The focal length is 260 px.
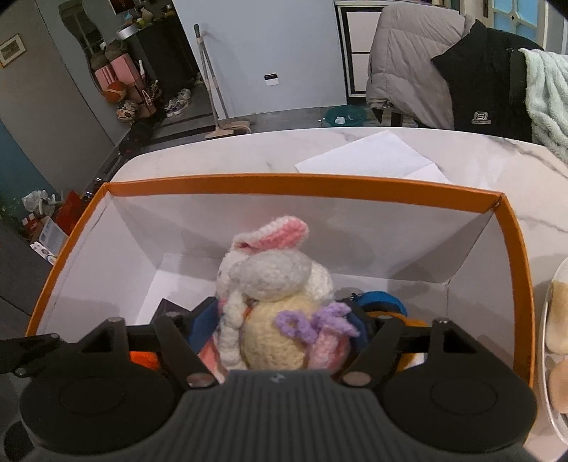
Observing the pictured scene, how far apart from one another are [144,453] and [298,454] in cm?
2.9

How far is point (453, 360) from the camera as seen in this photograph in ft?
0.200

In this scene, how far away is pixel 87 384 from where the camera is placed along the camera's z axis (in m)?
0.047

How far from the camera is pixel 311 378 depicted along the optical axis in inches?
2.37

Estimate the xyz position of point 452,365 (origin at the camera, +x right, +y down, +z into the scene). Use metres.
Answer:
(0.046, 0.031, 0.059)

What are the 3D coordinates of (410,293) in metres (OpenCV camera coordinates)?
(0.114, 0.037, 0.228)

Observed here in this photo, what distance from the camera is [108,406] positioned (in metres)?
0.042

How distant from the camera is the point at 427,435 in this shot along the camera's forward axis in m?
0.038

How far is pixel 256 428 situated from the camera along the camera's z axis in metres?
0.044

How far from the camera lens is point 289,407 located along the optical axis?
5.0 cm

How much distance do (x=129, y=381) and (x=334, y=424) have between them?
50 millimetres

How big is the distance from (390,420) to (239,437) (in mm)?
30

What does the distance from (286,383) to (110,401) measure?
0.142 feet

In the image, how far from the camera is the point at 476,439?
0.033 meters

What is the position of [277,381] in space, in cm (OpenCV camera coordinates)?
(-0.3, 3.1, 5.9)

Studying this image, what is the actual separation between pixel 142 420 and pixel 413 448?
0.178ft

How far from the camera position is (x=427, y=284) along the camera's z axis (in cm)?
22.8

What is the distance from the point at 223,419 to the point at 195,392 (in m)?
0.011
